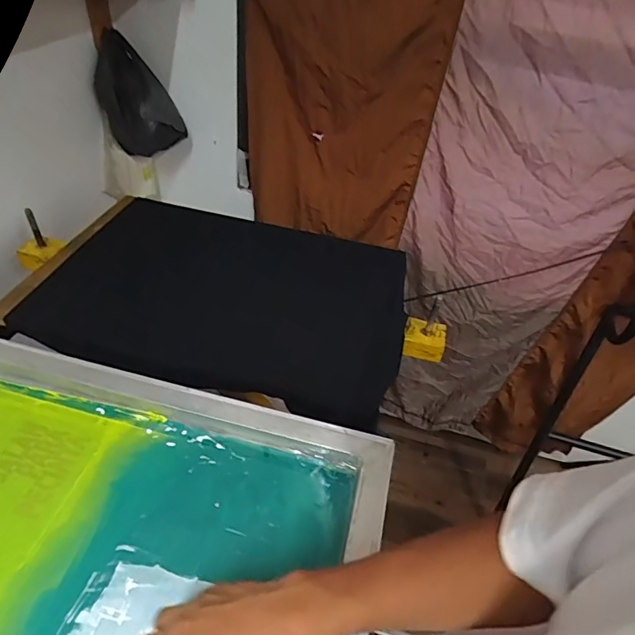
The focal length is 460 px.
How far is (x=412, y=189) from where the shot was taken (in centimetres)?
101.5

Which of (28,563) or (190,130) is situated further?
(190,130)

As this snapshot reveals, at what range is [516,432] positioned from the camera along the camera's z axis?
4.688ft

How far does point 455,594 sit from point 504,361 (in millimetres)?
979

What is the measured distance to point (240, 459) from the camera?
1.875ft

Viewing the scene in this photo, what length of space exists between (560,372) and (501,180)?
0.530 meters

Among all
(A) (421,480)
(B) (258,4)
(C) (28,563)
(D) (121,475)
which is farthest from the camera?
(A) (421,480)

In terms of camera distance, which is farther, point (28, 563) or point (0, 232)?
point (0, 232)

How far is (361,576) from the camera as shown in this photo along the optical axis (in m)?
0.326

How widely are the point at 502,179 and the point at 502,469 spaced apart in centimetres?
103.2

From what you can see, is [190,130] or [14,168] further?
[190,130]

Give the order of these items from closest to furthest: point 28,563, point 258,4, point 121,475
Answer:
point 28,563
point 121,475
point 258,4

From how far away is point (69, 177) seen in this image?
1045 millimetres

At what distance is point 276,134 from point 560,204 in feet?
2.032

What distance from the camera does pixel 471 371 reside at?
1.273 meters

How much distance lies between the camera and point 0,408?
23.50 inches

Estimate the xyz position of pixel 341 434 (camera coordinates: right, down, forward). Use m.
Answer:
(0.031, 0.147, 0.584)

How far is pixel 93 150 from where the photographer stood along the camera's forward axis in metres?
1.099

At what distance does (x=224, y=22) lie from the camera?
95.0cm

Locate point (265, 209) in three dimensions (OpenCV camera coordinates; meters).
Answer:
(-0.136, -0.281, 1.222)

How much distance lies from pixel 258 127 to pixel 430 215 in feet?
1.438

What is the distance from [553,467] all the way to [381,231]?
1061mm

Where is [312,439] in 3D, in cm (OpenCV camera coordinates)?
(-0.7, 15.1, 57.4)
